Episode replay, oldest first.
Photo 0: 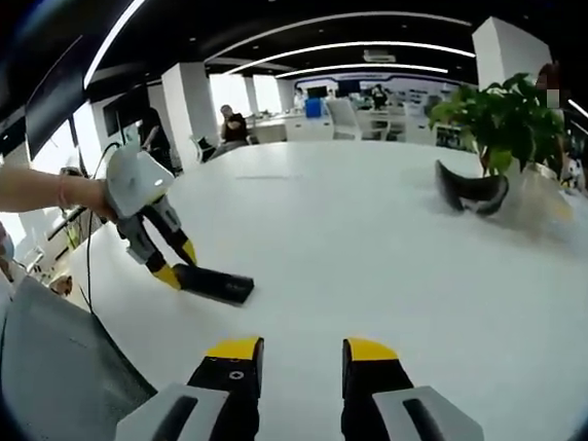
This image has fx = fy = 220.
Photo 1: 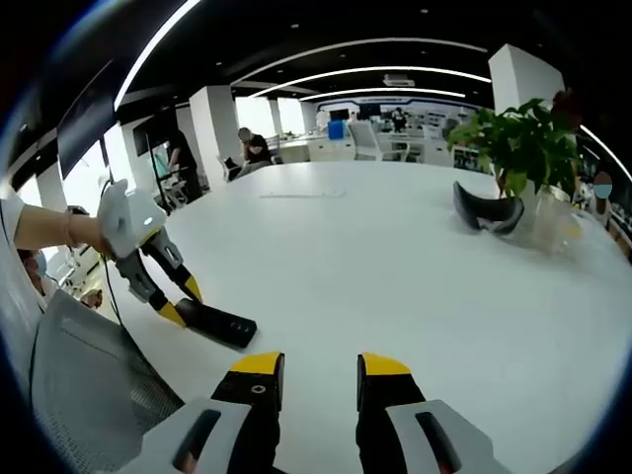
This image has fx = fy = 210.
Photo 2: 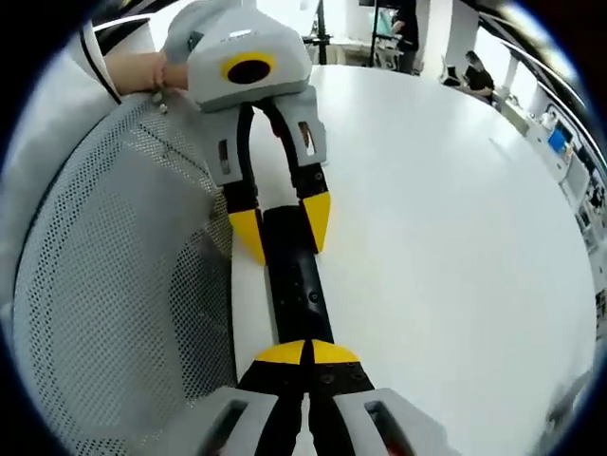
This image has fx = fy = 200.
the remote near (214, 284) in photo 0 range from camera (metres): 0.26
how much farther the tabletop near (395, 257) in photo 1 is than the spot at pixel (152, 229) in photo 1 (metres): 0.15
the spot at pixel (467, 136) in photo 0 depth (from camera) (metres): 0.35
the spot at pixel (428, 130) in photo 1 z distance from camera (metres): 2.36
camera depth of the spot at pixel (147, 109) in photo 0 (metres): 1.40
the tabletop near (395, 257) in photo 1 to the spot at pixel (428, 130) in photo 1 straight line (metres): 3.11
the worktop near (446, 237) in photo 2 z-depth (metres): 0.17
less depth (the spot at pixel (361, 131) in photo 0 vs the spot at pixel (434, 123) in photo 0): spot at pixel (434, 123) in photo 0
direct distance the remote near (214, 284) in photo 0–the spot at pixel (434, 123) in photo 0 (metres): 0.57
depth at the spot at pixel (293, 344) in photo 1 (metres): 0.21
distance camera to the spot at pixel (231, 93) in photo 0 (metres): 4.11
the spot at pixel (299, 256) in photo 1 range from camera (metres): 0.35
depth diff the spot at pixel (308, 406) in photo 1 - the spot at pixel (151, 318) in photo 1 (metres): -0.11
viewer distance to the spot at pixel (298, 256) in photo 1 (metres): 0.35
